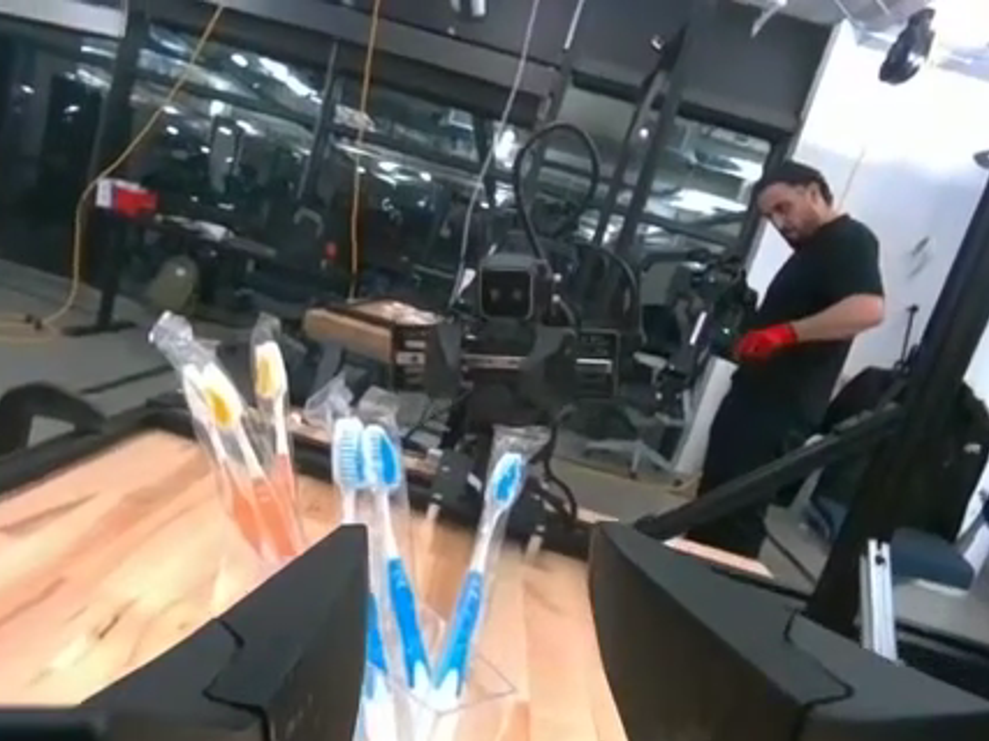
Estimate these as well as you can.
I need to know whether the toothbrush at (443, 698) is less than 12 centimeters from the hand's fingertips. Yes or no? No
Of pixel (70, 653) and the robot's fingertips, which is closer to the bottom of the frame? Pixel (70, 653)
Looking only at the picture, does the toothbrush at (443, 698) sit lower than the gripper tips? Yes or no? Yes
